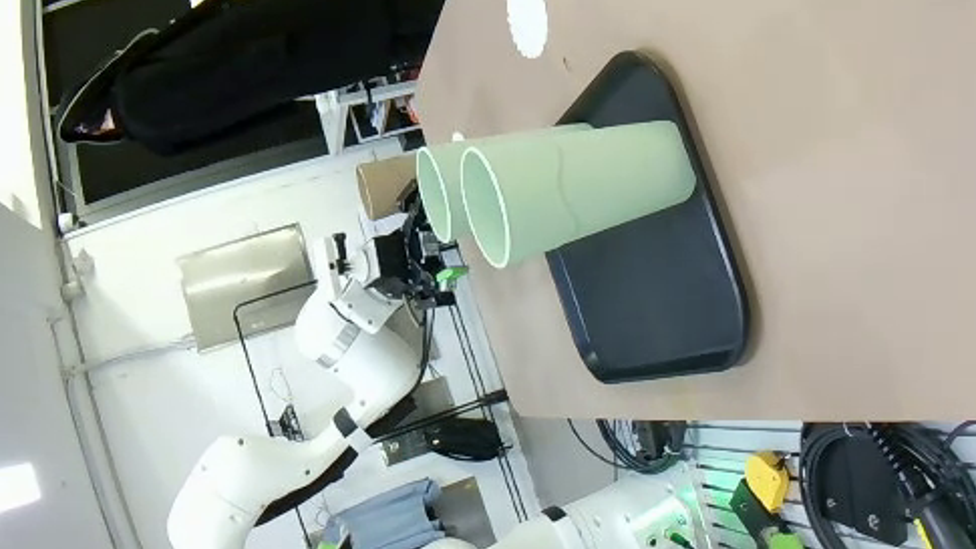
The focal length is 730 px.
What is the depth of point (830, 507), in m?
0.713
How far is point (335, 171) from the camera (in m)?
4.211
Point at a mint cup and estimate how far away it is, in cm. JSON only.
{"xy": [546, 192], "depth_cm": 47.4}
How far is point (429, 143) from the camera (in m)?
1.185
